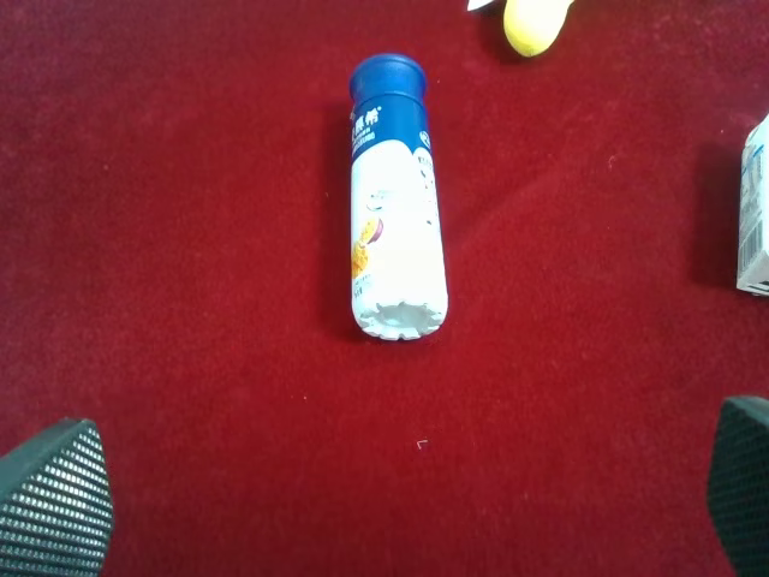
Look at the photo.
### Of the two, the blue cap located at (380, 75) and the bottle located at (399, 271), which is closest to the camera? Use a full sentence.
The nearer to the camera, of the blue cap located at (380, 75) and the bottle located at (399, 271), is the bottle.

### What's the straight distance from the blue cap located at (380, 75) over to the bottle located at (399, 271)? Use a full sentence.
The bottle located at (399, 271) lies at a distance from the blue cap located at (380, 75) of about 14.4 cm.

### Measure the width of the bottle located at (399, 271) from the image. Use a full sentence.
The breadth of the bottle located at (399, 271) is about 4.6 cm.

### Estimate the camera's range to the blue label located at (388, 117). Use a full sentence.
Looking through the camera, the blue label located at (388, 117) is about 42.3 cm away.

